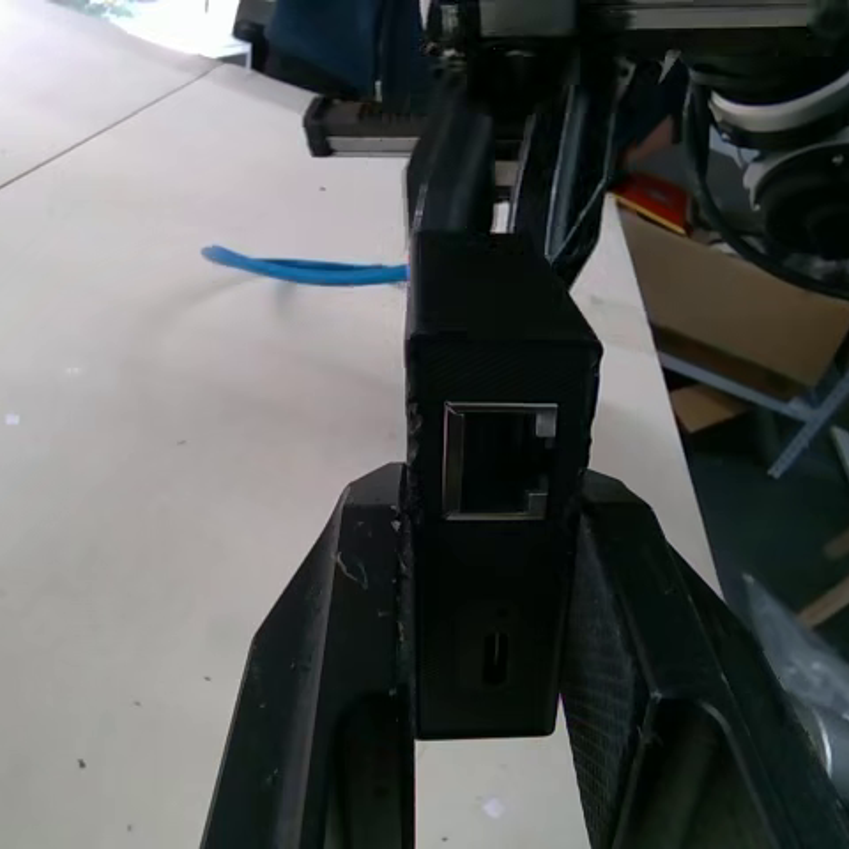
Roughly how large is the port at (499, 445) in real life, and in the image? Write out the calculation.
Real size ≈ 1.3 cm
Endpoints: (499, 405), (499, 519)
Size in pixels = 519 − 405 = 114 px
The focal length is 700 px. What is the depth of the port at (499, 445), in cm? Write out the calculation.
Distance from the camera = focal length × real size / size in pixels = 700 × 1.3 / 114 = 8.0 cm
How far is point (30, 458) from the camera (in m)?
0.24
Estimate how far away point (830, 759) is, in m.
0.31
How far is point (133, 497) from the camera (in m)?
0.24
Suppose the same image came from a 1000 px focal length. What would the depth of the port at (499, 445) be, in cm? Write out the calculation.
Distance from the camera = focal length × real size / size in pixels = 1000 × 1.3 / 114 = 11.4 cm
